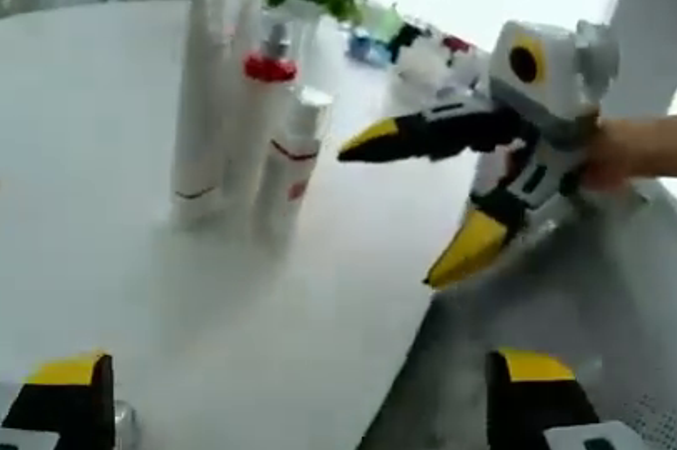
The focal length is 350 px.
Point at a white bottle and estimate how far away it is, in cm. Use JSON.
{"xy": [294, 147], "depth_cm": 23.3}
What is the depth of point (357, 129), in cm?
53.3
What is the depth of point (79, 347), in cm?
16.9
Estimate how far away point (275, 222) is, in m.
0.28
